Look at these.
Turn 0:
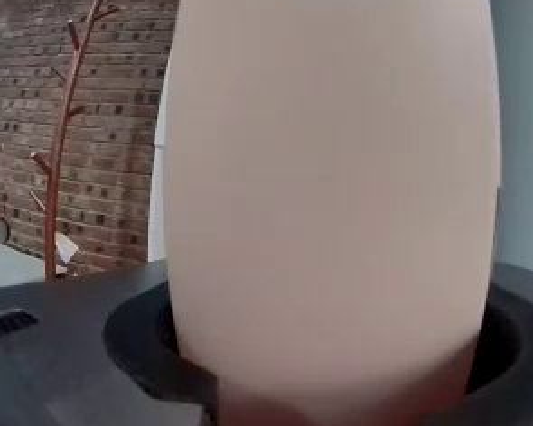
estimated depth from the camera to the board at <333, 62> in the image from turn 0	0.053 metres
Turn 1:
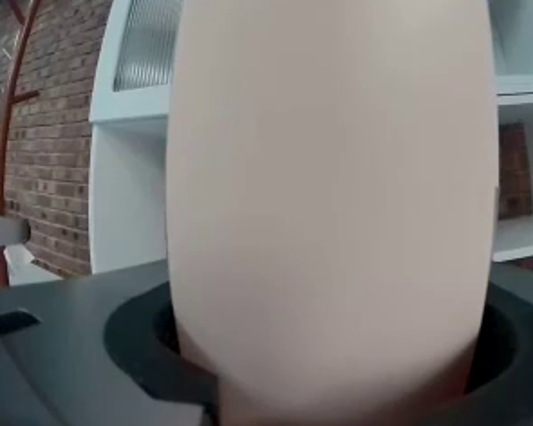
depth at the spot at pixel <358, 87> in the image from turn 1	0.054 metres
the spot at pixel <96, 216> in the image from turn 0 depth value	1.189 metres
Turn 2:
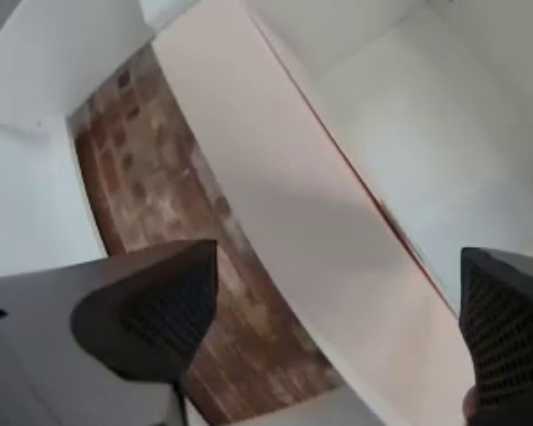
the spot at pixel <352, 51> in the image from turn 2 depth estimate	0.320 metres
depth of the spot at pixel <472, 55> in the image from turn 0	0.044 metres
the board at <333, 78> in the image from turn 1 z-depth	0.055 metres
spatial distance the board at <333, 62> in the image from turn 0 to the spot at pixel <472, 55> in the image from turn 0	0.034 metres
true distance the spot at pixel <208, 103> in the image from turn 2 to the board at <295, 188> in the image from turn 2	0.076 metres
